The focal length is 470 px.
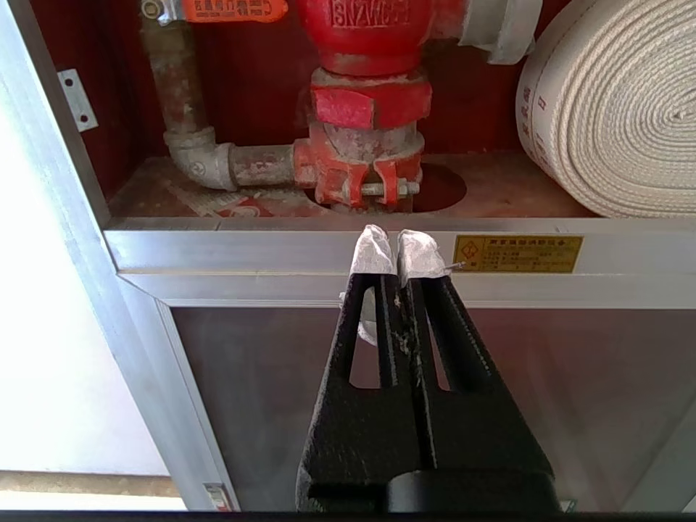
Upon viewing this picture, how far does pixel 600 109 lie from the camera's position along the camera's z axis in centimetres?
32.5

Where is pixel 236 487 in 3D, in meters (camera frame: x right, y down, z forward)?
(-0.138, 0.282, 0.581)

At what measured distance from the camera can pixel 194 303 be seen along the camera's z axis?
1.286 feet

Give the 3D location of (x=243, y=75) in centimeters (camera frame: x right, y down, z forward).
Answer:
(-10.0, -17.8, 45.1)

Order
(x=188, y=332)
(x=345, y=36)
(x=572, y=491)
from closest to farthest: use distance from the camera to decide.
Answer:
1. (x=345, y=36)
2. (x=188, y=332)
3. (x=572, y=491)

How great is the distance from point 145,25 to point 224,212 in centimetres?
15.2

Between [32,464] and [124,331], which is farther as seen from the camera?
[32,464]

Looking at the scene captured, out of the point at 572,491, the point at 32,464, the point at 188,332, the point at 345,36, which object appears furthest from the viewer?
the point at 32,464

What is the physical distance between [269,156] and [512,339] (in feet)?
0.86

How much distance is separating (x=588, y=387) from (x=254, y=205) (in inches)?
13.94

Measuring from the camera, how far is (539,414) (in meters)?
0.47

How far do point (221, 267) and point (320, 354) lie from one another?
12.3 centimetres

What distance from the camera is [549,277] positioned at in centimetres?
36.0

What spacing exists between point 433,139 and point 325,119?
0.522ft

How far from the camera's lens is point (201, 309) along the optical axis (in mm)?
398

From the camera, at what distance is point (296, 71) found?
0.44 meters

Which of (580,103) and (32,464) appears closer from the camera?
(580,103)

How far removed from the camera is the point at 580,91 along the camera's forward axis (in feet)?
1.04

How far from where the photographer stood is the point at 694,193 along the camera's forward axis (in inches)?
13.73

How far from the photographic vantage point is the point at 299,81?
0.45 metres

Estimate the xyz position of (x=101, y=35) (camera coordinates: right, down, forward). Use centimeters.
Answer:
(-21.0, -19.2, 39.9)

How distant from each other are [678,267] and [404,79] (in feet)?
0.82

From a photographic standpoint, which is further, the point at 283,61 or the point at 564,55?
the point at 283,61
